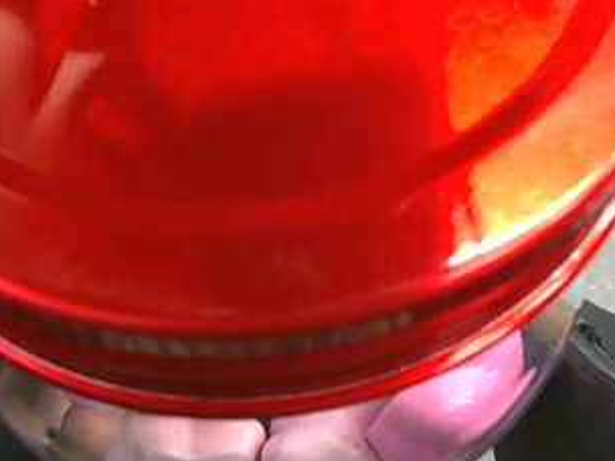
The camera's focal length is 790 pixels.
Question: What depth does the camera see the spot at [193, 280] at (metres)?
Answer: Approximately 0.043 m

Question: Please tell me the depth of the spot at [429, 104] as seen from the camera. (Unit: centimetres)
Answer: Approximately 4.5 cm

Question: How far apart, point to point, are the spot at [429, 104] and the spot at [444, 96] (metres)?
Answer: Approximately 0.001 m

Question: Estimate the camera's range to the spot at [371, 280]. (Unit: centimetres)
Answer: Approximately 4.3 cm

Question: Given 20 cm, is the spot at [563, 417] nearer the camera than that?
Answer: Yes

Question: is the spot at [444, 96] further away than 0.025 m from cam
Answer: Yes

